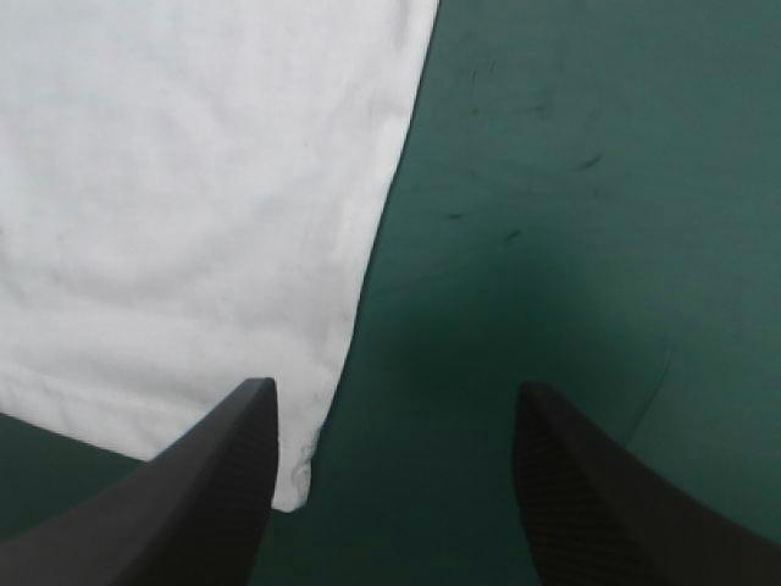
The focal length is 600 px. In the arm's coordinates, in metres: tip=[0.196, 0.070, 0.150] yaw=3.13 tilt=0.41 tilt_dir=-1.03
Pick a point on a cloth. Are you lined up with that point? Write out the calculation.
Cloth: at (199, 149)
Spot straight below the gripper: (441, 364)
Offset right in the image ≈ -0.085 m
Offset up in the image ≈ 0.069 m
Image right, in the arm's axes = (cos(yaw), sin(yaw)) = (cos(3.13), sin(3.13)) = (-1.000, 0.012)
Image up, in the arm's axes = (-sin(yaw), cos(yaw)) = (-0.012, -1.000)
Move = offset right × image right + offset up × image up = -0.085 × (-1.000, 0.012) + 0.069 × (-0.012, -1.000) = (0.084, -0.070) m
Goal = tip + move = (0.196, 0.070) + (0.084, -0.070) = (0.280, 0.000) m
Length of the move = √(0.084² + (-0.070)²) = 0.109 m
Lined up (within 0.02 m)? 0.109 ≥ 0.02, so no
